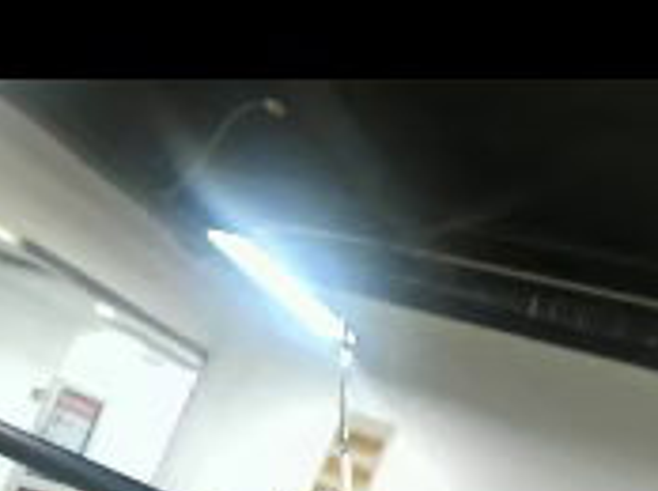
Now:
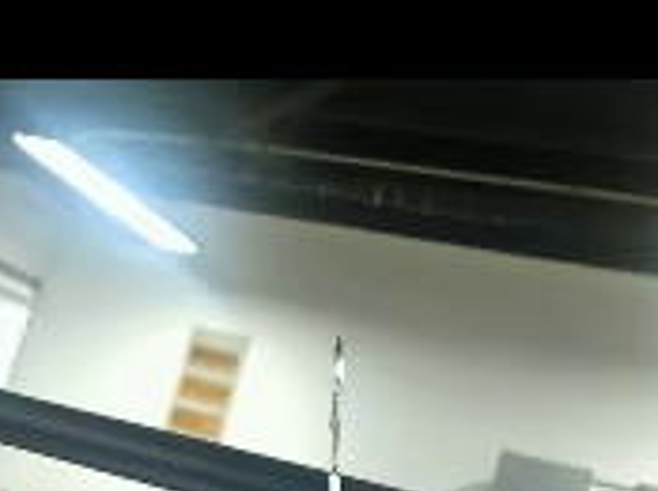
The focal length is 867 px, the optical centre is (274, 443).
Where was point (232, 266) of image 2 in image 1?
[387, 357]
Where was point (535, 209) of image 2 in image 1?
out of view
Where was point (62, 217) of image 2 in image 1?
[234, 297]
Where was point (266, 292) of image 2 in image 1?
[416, 385]
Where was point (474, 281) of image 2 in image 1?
[624, 396]
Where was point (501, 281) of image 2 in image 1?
[652, 398]
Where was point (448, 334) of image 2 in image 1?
[592, 445]
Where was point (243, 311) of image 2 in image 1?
[393, 401]
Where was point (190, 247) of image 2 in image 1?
[349, 336]
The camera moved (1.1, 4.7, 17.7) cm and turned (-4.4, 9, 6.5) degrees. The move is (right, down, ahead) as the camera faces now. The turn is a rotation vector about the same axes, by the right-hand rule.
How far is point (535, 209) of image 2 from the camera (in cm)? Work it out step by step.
In image 1: out of view, so can't triangulate
Estimated depth ≈ 277.3 cm
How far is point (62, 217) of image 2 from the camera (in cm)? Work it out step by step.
In image 1: (234, 297)
Lens distortion: small
Corrected for the turn = (234, 297) rotated by (4.4, -9, -6.5) degrees = (73, 237)
Disparity in y = 237 - 217 = 20 px
Pixels from centre = 237 - 443 = -206 px
Depth = (focal length · move down - pixels from centre · move ahead) / disparity = (867 · 4.7 - (-206) · 17.7) / 20 = (4074.9 - (-3646.2)) / 20 = 7721.1 / 20 = 386.1 cm
